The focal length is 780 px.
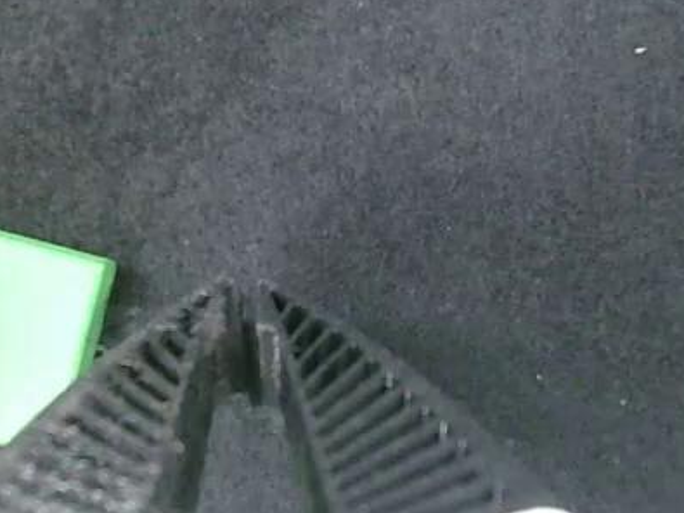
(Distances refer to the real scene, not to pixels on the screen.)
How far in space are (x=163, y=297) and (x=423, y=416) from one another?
63 mm

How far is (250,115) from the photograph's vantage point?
0.462ft

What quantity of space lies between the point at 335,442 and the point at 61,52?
0.090 meters

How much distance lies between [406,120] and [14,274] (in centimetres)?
7.4

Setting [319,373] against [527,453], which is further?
[527,453]

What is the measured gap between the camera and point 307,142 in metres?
0.141

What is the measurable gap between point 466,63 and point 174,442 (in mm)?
84

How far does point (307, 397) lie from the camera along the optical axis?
105mm

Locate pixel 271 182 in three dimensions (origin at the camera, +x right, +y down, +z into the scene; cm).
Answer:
(-1.3, -1.3, 14.1)

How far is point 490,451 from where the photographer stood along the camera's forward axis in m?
0.092

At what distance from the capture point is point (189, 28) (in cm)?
14.0

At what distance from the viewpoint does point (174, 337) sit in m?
0.113

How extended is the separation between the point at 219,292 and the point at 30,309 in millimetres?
36

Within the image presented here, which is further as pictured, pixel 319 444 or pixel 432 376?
pixel 432 376

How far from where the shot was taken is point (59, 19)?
0.141 metres

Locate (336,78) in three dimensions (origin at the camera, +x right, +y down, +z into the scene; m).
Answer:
(-0.001, -0.032, 0.140)

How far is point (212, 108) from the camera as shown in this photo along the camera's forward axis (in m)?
0.141

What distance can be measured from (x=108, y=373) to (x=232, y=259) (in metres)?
0.043

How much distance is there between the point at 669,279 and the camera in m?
0.141

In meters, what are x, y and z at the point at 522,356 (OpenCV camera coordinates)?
(0.032, 0.017, 0.142)

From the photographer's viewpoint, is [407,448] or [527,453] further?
[527,453]
